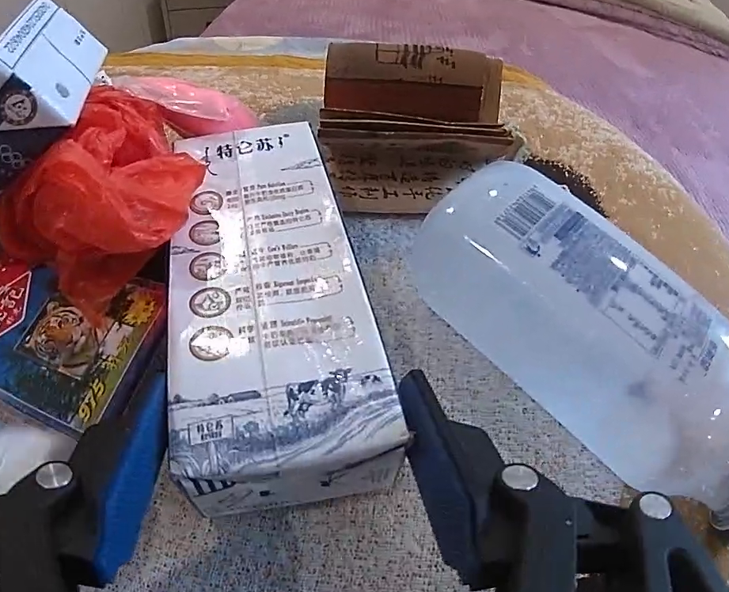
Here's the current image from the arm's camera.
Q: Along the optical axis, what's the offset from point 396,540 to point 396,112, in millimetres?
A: 82
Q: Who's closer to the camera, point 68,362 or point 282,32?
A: point 68,362
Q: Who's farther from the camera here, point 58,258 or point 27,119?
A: point 58,258
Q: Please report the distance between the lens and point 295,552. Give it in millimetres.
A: 121
